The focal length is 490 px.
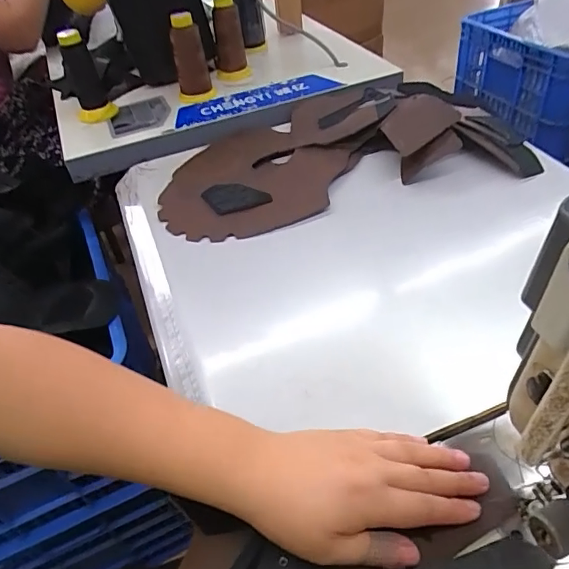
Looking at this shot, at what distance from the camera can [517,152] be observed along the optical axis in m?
0.588

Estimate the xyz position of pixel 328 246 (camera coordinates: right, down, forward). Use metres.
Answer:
(0.049, -0.043, 0.552)

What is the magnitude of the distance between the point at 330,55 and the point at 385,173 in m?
0.295

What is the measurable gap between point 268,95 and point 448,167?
0.944 feet

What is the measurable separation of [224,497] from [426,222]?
38.6cm

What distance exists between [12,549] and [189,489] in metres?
0.606

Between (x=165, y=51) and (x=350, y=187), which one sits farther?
(x=165, y=51)

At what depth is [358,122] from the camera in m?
0.633

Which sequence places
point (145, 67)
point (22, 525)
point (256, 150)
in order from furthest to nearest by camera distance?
point (145, 67) > point (22, 525) > point (256, 150)

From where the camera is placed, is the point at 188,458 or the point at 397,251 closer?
the point at 188,458

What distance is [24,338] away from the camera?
333 millimetres

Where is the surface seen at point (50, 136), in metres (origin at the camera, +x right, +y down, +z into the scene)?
(-0.471, -0.298, 0.990)

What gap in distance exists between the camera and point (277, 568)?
0.303 metres

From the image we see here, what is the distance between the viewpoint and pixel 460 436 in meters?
0.357

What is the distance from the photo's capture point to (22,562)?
770 mm

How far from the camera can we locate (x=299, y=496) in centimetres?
28.4

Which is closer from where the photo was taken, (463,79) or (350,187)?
(350,187)

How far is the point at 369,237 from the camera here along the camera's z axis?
1.821ft

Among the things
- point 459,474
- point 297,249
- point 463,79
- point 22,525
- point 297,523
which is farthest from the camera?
point 463,79

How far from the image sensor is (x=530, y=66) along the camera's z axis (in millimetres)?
1067

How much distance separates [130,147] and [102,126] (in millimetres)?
74

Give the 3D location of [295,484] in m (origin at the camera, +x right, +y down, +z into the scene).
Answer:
(0.006, 0.117, 0.285)

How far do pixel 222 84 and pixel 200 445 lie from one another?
2.104 ft
